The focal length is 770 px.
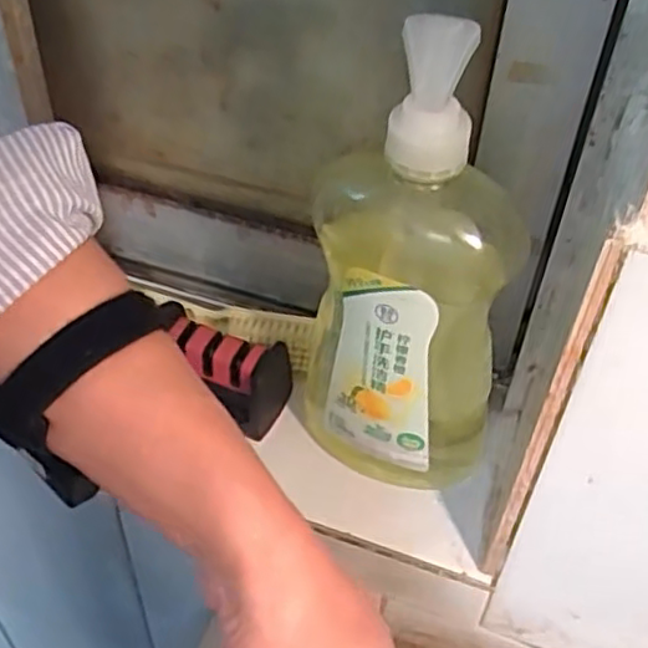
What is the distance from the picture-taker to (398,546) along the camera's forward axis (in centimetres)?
45.3

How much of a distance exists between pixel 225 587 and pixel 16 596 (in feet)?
1.652

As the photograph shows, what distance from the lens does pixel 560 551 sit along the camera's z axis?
1.312 ft

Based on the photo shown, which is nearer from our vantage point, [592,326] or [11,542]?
[592,326]

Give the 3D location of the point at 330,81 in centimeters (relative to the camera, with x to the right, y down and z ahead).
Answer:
(0.4, -14.1, 45.0)

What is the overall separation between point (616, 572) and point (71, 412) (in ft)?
0.916

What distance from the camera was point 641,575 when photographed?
0.387 metres

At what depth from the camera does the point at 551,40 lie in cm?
37.4

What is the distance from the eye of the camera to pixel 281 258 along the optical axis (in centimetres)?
54.1

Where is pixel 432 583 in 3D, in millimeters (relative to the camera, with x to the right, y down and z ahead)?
(64, 155, 460)

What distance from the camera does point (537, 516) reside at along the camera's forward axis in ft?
1.270

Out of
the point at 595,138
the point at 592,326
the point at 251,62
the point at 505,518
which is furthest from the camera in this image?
the point at 251,62

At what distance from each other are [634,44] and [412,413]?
211 mm

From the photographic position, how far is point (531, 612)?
44.6 cm

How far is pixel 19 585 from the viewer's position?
0.708 metres

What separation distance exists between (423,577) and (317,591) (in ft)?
0.526

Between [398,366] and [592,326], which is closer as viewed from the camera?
[592,326]

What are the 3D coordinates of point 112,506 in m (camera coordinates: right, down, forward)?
(-0.148, 0.128, 0.545)

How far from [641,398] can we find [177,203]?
13.74 inches

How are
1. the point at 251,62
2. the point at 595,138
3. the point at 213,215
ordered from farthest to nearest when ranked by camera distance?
the point at 213,215, the point at 251,62, the point at 595,138

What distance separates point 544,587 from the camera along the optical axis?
1.401 ft

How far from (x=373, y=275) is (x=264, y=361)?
0.136 metres

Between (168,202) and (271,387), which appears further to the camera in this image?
(168,202)
